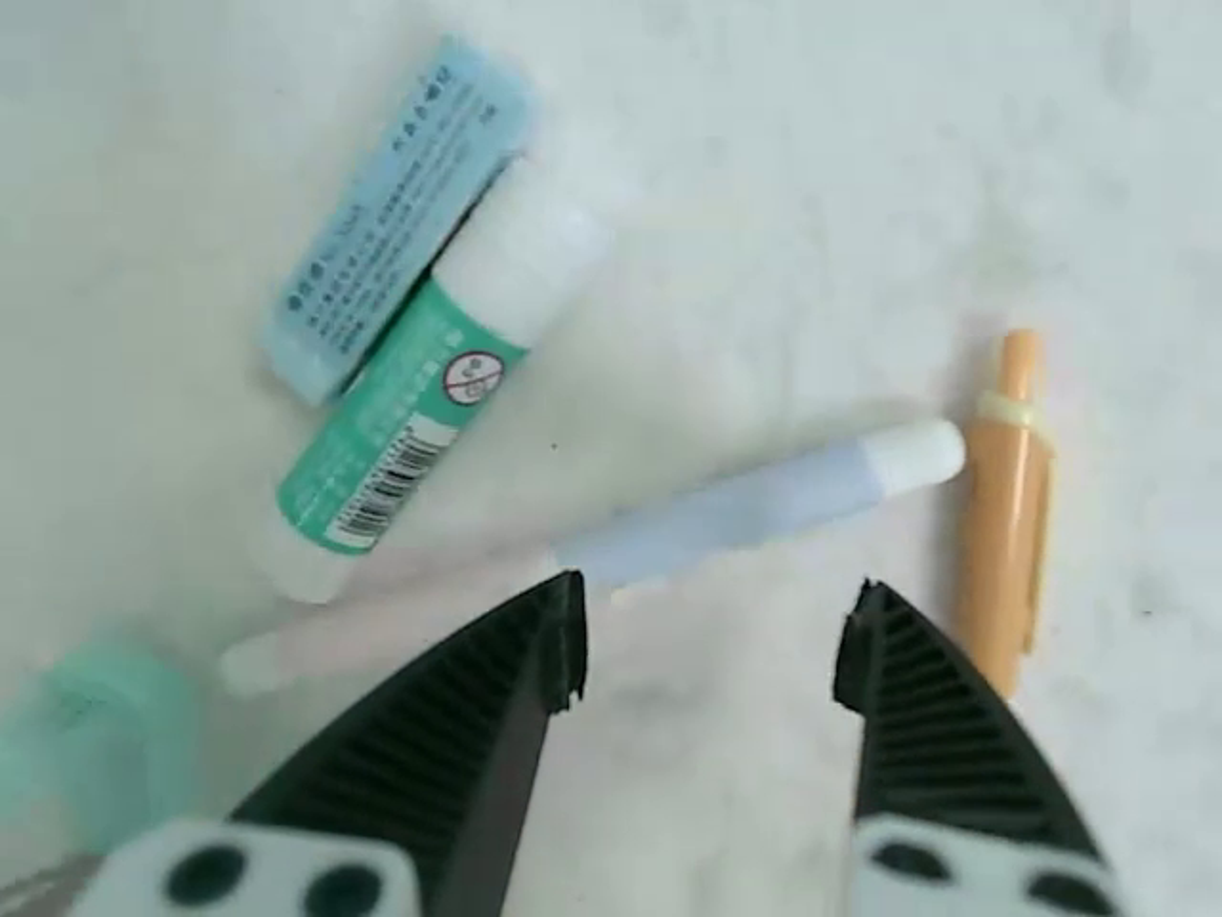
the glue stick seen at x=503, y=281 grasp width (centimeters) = 2
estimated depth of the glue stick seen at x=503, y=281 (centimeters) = 13
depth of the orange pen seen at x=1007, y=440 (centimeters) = 14
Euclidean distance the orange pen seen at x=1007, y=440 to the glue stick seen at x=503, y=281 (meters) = 0.08
